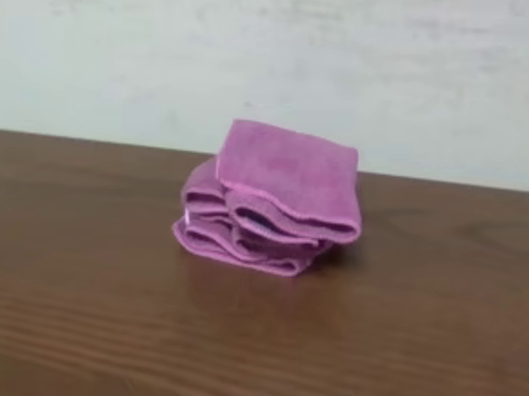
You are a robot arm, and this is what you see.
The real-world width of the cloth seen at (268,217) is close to 0.130 meters.
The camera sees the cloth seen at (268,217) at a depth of 0.411 meters.
